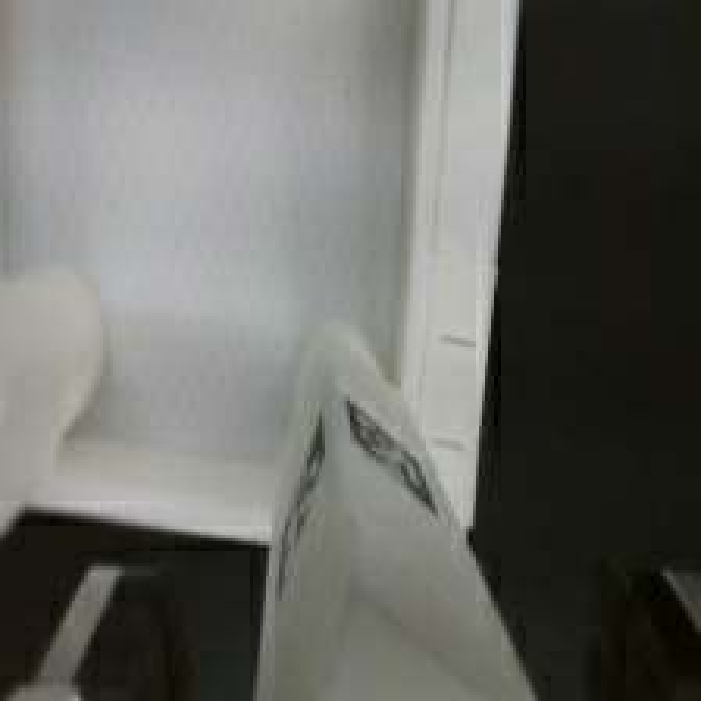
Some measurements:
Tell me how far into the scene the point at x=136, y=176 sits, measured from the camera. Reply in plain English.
I'd estimate 173 millimetres.

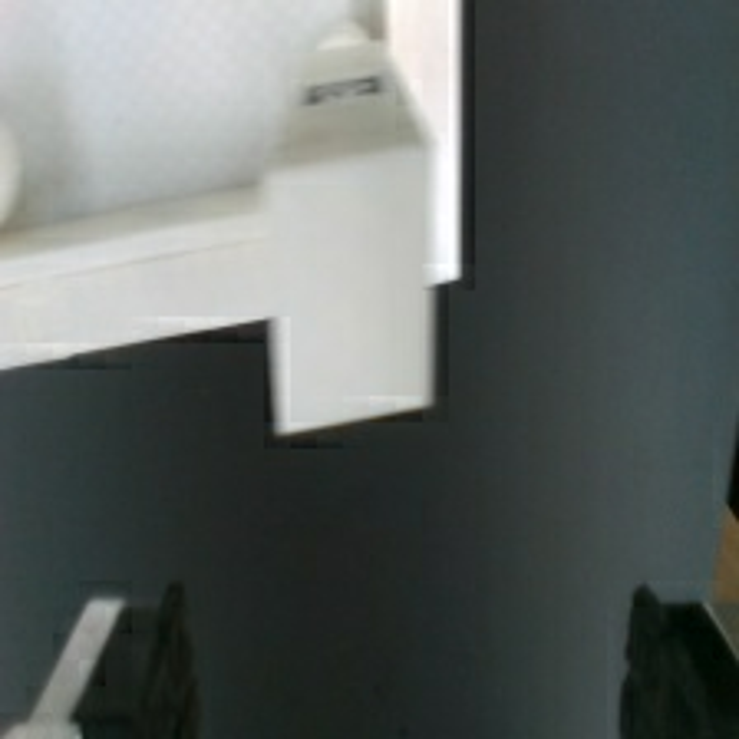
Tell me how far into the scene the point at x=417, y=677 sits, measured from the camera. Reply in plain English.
I'd estimate 319 millimetres.

